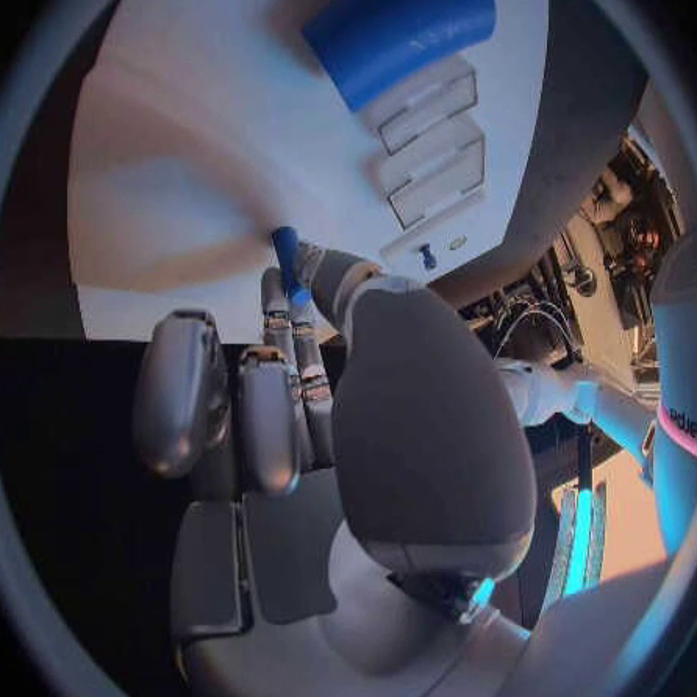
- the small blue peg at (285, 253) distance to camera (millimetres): 118
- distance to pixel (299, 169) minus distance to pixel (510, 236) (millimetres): -160
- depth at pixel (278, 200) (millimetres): 110
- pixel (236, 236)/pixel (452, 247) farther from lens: pixel (452, 247)
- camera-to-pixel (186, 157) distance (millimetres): 63
